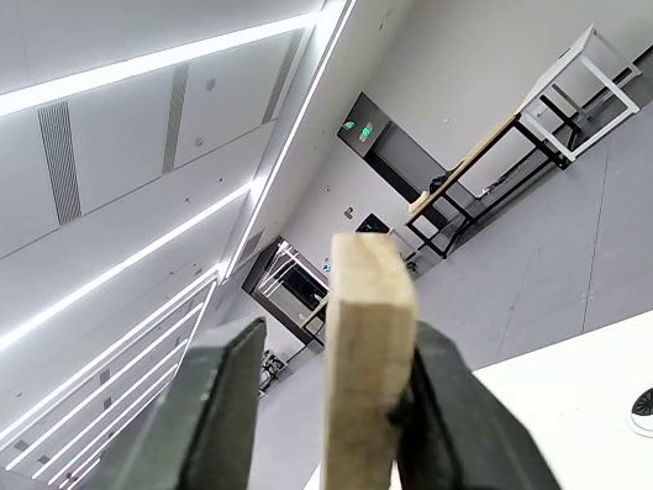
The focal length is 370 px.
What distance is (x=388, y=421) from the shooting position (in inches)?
2.70

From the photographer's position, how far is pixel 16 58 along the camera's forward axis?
1.738m

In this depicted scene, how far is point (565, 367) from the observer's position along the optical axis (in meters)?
0.407

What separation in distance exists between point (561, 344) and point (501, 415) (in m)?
0.469

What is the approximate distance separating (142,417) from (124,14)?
8.169 feet

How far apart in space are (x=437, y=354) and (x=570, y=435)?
14.68 inches

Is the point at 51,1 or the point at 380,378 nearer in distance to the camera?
the point at 380,378

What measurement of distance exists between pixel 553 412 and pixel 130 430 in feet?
1.433

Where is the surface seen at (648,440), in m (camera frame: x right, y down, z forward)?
(0.252, 0.152, 0.273)

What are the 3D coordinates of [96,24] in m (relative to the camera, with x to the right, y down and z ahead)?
(-1.107, -1.061, 1.938)

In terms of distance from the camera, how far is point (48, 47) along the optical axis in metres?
1.822

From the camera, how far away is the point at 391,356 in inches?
2.55

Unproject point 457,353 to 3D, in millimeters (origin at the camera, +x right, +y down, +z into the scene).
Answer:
(26, 22, 72)

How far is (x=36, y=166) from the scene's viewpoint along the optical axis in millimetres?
2167

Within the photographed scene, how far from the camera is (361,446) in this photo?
7.1cm

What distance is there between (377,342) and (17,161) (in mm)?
2623

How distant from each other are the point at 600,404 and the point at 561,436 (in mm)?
47

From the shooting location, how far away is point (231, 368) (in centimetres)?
7.0

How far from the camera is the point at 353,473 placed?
0.240 ft
